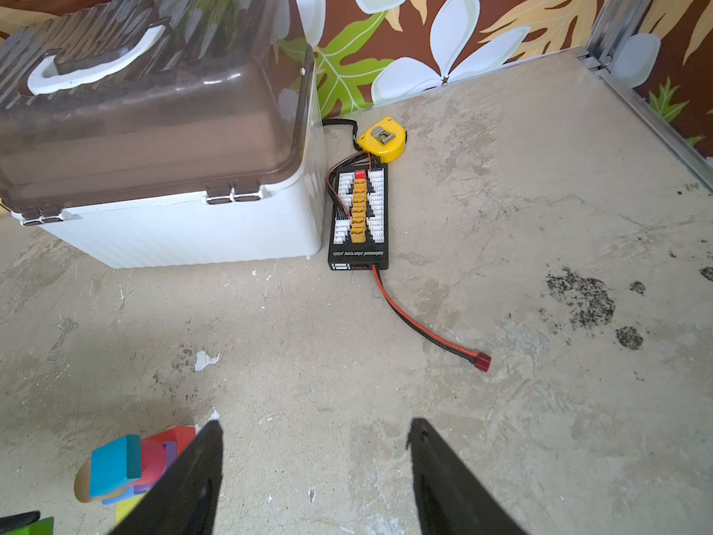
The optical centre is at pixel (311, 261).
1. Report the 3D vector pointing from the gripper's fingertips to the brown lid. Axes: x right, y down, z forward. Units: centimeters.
-8.3, -14.7, 11.9
